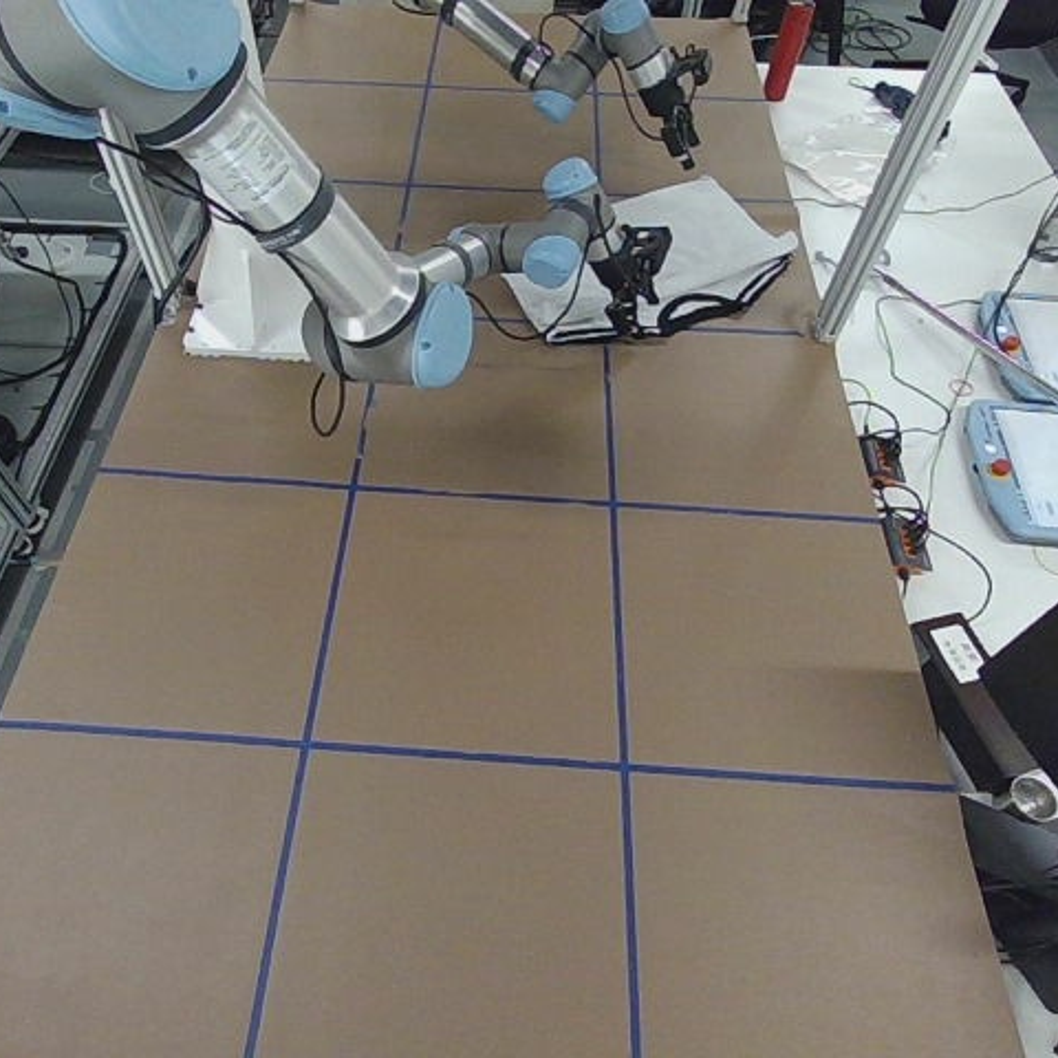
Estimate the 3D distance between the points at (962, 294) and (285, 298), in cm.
136.7
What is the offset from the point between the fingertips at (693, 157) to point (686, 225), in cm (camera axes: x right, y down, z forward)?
-0.7, 12.6, 2.3
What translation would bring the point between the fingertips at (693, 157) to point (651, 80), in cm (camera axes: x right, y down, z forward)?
-11.1, -8.7, -12.1
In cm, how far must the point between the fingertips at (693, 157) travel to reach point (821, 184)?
46.6
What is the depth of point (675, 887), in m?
0.929
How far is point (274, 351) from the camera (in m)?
1.404
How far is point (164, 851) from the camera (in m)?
0.951
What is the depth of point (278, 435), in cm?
131.2
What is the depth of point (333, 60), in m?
2.031
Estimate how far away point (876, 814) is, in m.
0.975
